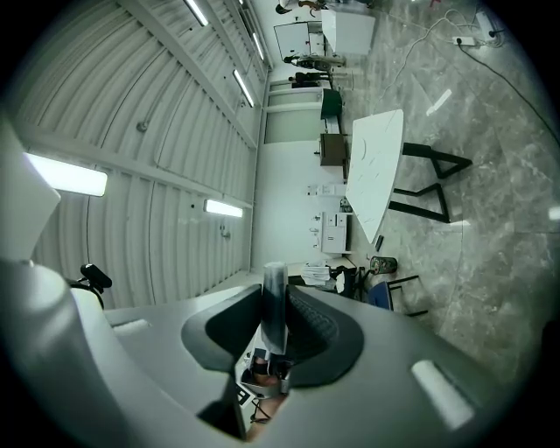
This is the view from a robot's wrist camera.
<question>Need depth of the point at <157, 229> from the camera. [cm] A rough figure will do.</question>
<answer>Approximately 144 cm.</answer>
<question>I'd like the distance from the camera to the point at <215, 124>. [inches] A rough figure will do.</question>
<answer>Approximately 91 in.</answer>
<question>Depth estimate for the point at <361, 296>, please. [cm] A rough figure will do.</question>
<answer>Approximately 195 cm.</answer>
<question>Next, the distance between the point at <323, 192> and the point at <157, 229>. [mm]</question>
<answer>Approximately 3583 mm.</answer>
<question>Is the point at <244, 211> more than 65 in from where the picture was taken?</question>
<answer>Yes.</answer>
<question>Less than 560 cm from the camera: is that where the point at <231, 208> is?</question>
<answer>Yes.</answer>
